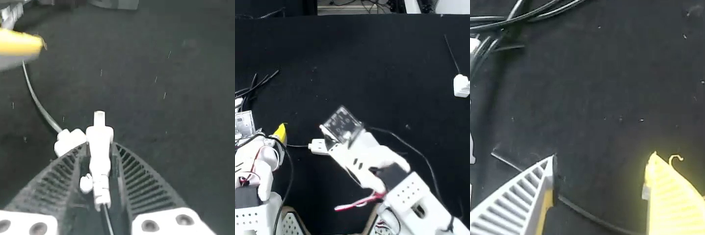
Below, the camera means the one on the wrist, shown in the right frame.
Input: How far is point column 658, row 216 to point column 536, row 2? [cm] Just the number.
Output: 22.7
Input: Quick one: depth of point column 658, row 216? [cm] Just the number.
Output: 8.9
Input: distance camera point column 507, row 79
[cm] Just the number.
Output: 22.5
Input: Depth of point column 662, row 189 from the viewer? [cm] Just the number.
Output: 10.1
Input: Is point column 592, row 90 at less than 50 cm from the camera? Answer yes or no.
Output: Yes
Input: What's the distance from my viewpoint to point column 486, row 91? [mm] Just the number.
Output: 218
